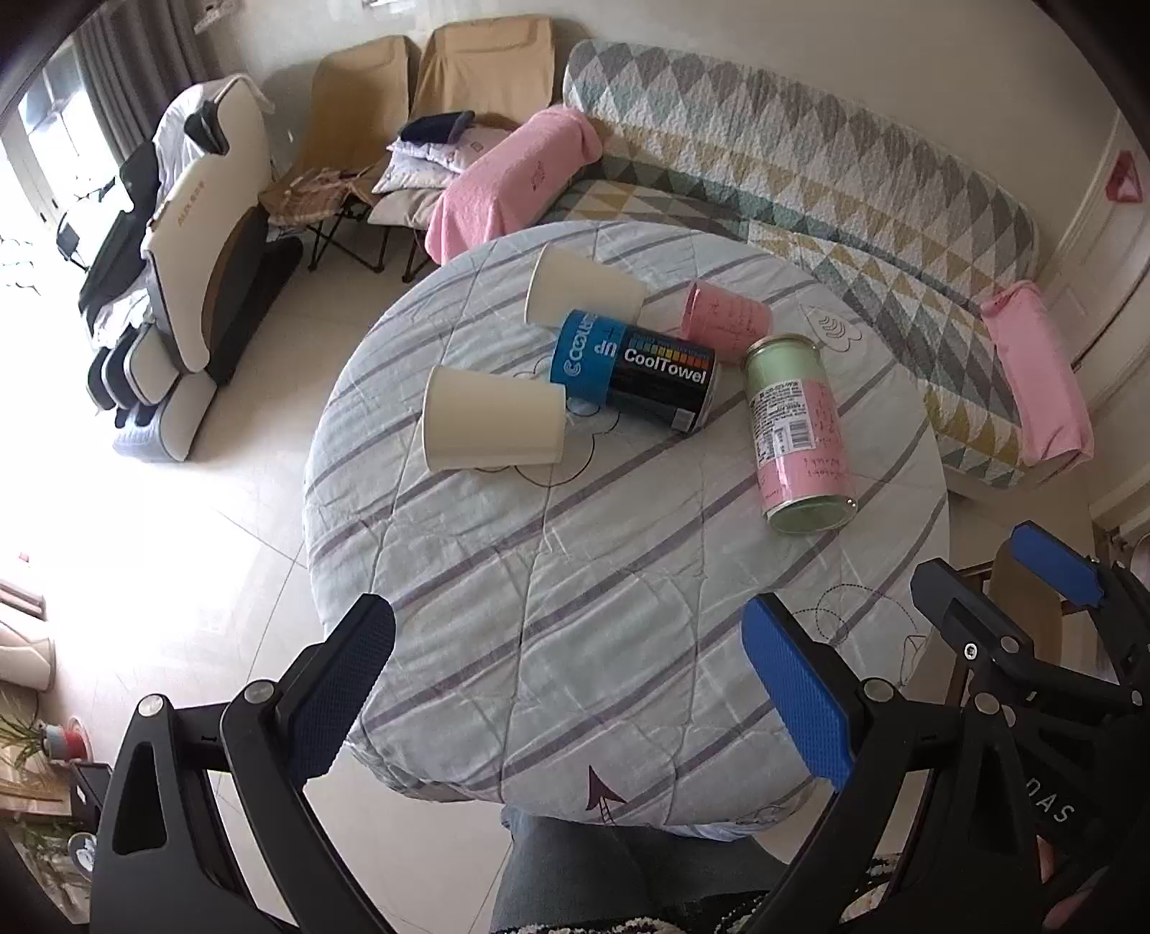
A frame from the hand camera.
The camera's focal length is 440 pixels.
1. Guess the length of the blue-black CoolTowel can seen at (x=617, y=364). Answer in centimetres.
About 11.0 centimetres.
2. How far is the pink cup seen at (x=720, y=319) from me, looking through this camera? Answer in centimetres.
About 30.5 centimetres.
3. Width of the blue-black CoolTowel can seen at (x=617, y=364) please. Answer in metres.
About 0.058 metres.
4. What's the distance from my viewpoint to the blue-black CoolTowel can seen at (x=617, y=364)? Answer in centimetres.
About 28.6 centimetres.
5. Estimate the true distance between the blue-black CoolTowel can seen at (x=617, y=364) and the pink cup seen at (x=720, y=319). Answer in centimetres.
About 9.6 centimetres.
